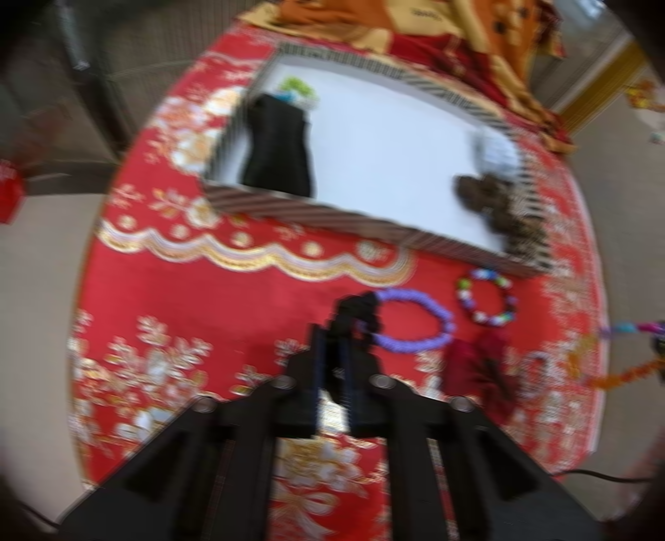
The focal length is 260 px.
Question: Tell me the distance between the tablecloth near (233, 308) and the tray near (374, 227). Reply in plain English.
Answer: Around 11 centimetres.

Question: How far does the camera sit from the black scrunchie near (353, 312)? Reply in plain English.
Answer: 12 centimetres, roughly.

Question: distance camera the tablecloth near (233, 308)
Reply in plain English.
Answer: Approximately 16 centimetres.

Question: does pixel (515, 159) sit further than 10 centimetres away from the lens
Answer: Yes.

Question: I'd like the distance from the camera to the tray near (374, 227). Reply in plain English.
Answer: 17 centimetres.

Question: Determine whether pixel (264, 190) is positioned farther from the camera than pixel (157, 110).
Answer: No.

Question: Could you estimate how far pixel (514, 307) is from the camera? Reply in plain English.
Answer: 21 centimetres or so.

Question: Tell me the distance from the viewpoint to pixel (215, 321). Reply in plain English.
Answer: Depth: 16 centimetres.

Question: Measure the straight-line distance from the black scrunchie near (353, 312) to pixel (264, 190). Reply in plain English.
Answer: Looks like 9 centimetres.

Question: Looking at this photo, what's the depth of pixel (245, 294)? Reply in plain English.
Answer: 17 centimetres.

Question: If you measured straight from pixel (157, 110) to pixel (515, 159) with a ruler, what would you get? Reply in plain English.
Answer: Around 39 centimetres, point to point.

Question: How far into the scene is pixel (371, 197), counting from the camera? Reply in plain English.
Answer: About 21 centimetres from the camera.

